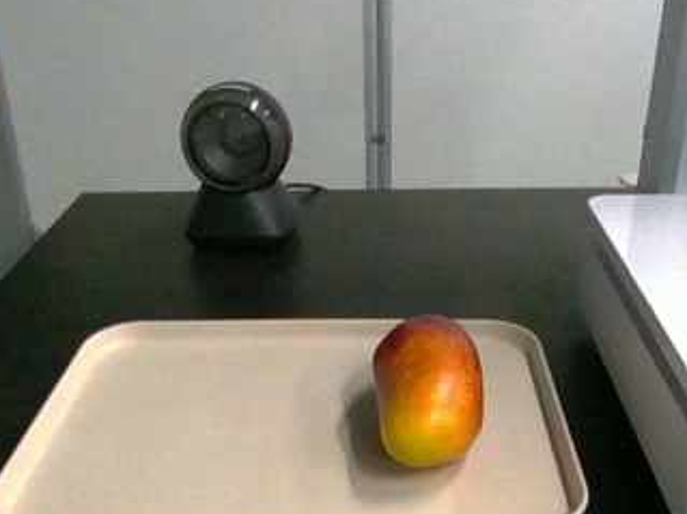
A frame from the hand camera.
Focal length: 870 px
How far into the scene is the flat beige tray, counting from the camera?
49.9 centimetres.
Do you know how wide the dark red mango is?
5.8 centimetres.
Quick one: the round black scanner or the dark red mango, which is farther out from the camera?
The round black scanner.
